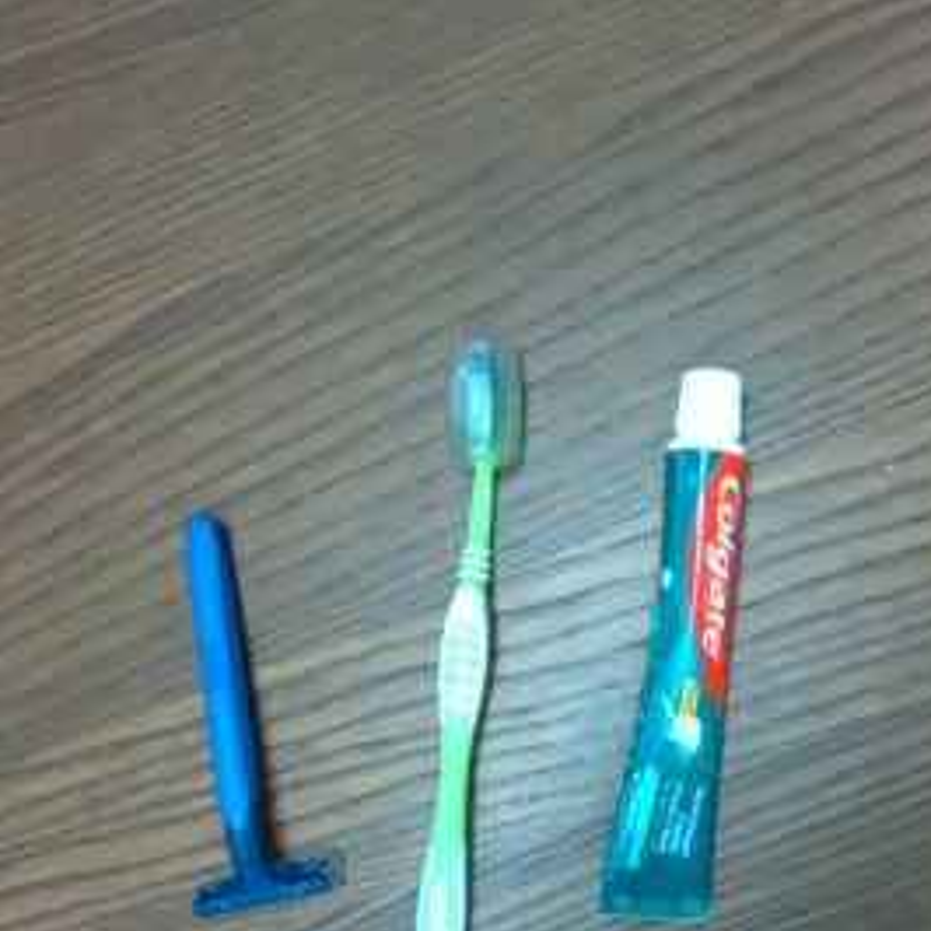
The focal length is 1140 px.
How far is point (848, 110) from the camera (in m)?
0.323
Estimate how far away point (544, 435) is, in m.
0.329
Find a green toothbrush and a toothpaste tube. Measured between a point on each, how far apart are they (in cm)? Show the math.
Green toothbrush: pixel (484, 386), depth ≈ 31.5 cm
Toothpaste tube: pixel (656, 887), depth ≈ 29.8 cm
Difference in the image plane ≈ 14.2 cm
Depth difference = 31.5 - 29.8 = 1.7 cm
Straight-line distance = √(difference in the image plane² + depth difference²) = √(14.2² + 1.7²) = 14.3 cm
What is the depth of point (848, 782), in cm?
30.4
